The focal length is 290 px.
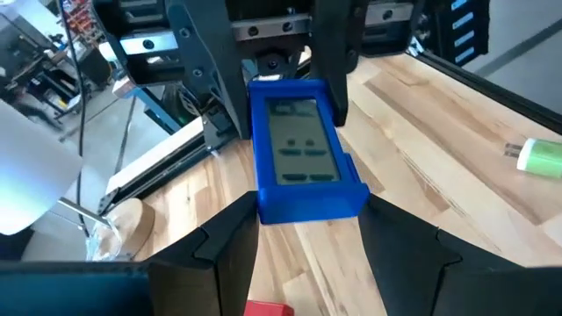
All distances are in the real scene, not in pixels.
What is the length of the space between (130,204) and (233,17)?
0.55 meters

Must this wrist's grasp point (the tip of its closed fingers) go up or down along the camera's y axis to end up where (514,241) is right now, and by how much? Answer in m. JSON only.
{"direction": "down", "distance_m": 0.059}

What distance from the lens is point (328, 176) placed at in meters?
0.09

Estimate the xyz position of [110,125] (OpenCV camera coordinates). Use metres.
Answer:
(-2.133, -0.434, 3.490)

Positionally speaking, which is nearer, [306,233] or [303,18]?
[303,18]

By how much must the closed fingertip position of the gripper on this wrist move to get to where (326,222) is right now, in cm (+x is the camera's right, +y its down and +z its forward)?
(4.9, 6.5, 27.5)

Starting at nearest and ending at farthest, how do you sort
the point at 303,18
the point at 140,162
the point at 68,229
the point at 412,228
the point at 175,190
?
1. the point at 412,228
2. the point at 303,18
3. the point at 175,190
4. the point at 140,162
5. the point at 68,229

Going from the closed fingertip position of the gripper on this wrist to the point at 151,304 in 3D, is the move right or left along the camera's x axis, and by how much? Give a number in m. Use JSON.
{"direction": "left", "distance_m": 0.027}

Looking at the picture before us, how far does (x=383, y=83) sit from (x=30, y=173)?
578 millimetres

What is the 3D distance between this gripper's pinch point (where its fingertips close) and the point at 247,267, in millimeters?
34

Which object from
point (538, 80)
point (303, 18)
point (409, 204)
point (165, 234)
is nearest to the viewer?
point (303, 18)

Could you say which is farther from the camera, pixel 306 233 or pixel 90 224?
pixel 90 224

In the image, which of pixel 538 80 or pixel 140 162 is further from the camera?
pixel 538 80

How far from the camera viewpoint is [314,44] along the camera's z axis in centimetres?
13.5

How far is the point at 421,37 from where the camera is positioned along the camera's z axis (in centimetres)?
60.9

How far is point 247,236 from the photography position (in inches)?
3.31

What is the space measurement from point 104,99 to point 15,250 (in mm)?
2155

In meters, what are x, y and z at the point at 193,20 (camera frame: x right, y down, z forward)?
(-0.042, -0.067, 0.135)

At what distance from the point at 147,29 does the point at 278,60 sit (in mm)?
81

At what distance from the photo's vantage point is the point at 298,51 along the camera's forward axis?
189 mm

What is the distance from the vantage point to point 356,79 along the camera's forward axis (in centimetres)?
55.1

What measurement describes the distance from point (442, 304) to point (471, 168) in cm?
33.2

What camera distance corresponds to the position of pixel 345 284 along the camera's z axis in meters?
0.32

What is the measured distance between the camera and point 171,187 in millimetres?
634

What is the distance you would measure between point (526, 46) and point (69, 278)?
2117 millimetres

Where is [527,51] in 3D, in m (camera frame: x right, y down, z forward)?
(1.313, -0.584, 1.511)

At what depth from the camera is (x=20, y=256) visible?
2.68 m
